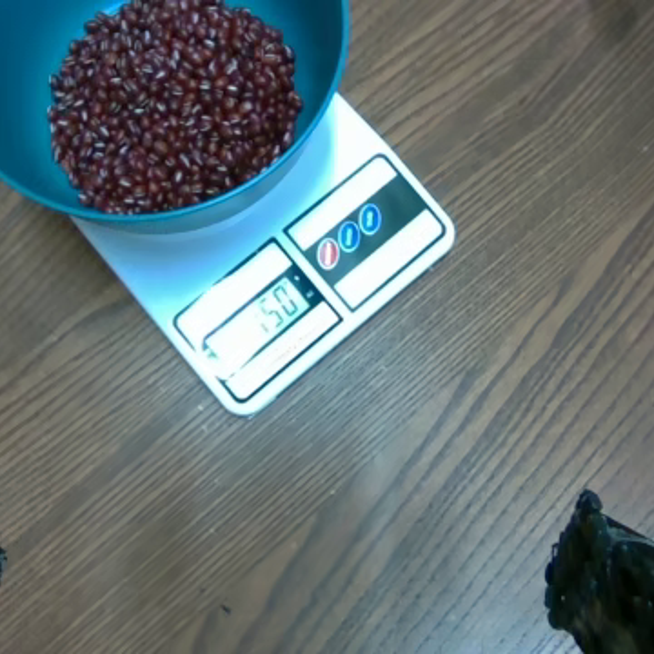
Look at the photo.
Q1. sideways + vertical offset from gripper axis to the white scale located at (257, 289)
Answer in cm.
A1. 1.4 cm left; 4.2 cm down

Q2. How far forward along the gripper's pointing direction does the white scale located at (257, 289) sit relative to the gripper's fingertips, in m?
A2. 0.207 m

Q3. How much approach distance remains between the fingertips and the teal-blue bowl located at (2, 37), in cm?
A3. 22.6 cm

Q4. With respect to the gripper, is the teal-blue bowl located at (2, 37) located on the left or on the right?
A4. left

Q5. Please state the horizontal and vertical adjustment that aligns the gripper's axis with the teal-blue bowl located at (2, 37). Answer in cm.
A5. 12.8 cm left; 7.4 cm up

